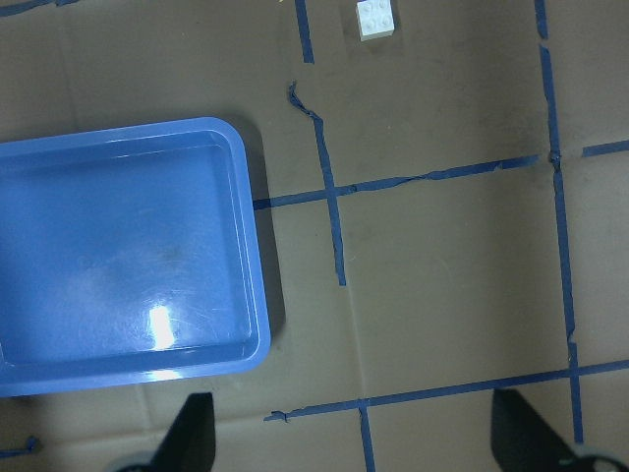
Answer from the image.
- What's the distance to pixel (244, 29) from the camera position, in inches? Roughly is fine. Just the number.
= 18
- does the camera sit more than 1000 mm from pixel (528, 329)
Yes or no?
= No.
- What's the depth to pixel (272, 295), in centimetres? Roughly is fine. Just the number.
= 50
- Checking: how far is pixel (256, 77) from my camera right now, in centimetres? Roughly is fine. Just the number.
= 47
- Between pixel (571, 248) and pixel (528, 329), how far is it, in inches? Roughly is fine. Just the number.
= 4
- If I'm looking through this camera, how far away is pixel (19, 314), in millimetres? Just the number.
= 506
